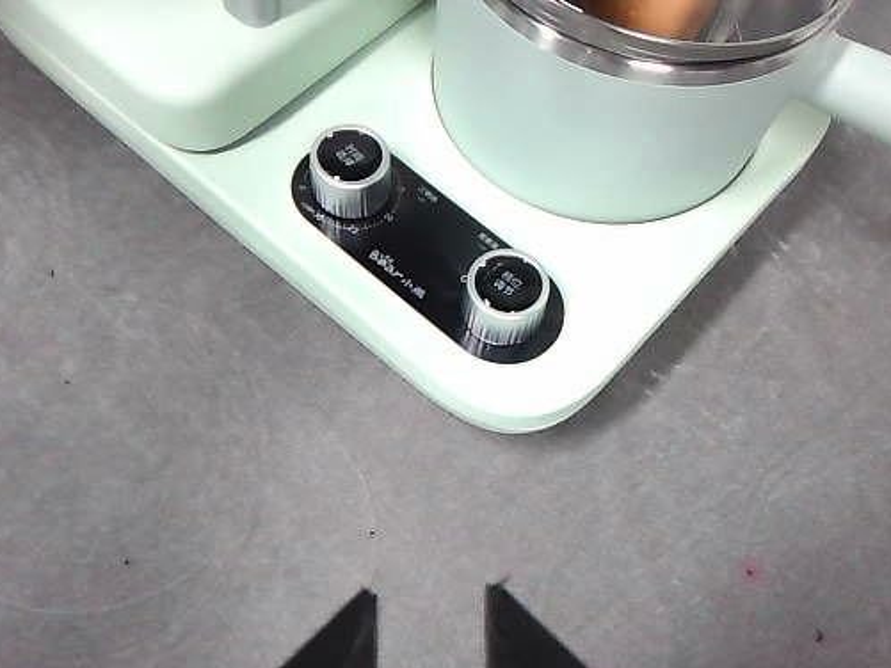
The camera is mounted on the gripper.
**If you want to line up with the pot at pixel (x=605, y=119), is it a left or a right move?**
Right, judging by the image.

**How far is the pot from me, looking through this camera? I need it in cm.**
About 29.3 centimetres.

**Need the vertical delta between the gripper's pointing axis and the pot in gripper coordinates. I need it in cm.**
You need 6.9 centimetres up.

